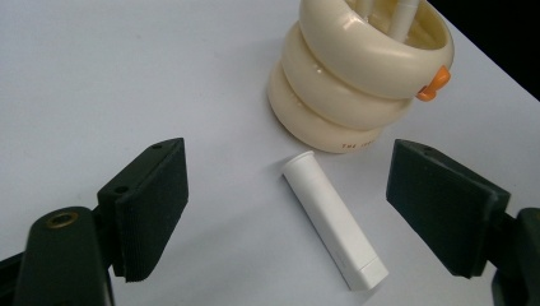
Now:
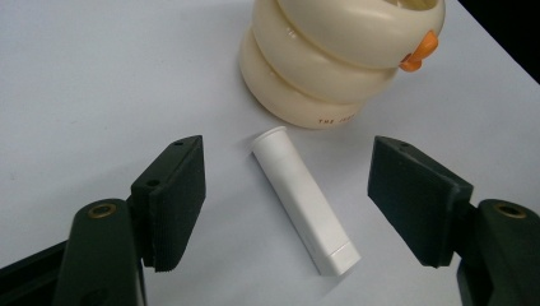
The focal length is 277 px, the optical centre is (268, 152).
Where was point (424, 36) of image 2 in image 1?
[438, 70]
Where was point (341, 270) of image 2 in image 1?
[372, 285]
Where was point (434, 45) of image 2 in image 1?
[447, 78]
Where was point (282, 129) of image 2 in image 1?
[310, 153]
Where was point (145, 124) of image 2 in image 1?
[188, 150]
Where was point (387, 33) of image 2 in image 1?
[403, 68]
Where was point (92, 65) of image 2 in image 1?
[143, 100]
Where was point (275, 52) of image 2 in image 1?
[303, 86]
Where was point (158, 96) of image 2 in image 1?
[198, 125]
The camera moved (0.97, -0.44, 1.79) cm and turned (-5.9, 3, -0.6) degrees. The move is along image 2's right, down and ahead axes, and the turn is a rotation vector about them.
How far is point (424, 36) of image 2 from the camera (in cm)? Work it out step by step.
Match in image 1: (438, 70)
Lens distortion: small
Without the rotation = (438, 70) rotated by (5.9, -3, 0.6) degrees = (425, 43)
Shift in y = 43 - 36 = 7 px, too small to triangulate
Depth by eye ≈ 13.3 cm
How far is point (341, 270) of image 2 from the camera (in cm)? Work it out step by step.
Match in image 1: (372, 285)
Lens distortion: small
Without the rotation = (372, 285) rotated by (5.9, -3, 0.6) degrees = (351, 250)
Shift in y = 250 - 270 = -20 px
Pixels from centre = 250 - 152 = 98 px
Depth = (focal length × move down - pixels from centre × move ahead) / shift = (277 × (-0.44) - 98 × 1.79) / (-20) = (-121.88 - 175.42) / (-20) = -297.3 / (-20) = 14.9 cm
